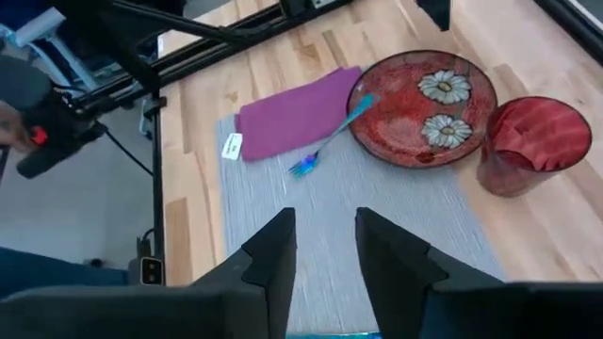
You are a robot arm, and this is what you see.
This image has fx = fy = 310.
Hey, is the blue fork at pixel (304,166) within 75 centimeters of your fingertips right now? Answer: yep
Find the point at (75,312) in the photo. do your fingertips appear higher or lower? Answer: higher
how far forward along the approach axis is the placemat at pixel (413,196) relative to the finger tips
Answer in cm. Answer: 29.7 centimeters
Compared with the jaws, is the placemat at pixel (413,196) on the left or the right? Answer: right
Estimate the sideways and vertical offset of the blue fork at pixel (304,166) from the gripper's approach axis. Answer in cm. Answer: left by 0.1 centimeters / down by 11.4 centimeters
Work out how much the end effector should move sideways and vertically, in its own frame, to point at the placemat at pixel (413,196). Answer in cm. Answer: right by 15.1 centimeters / down by 13.0 centimeters
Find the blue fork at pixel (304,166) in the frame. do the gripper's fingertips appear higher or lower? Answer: lower
